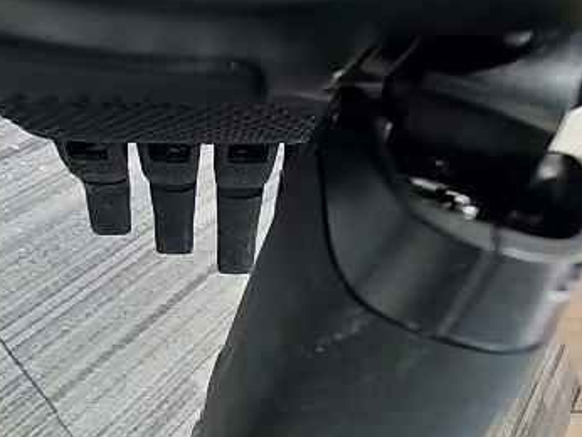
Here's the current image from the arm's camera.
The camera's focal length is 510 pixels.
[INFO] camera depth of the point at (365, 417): 0.063 metres
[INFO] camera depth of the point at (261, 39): 0.052 metres
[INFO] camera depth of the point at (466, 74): 0.057 metres
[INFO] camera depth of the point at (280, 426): 0.067 metres
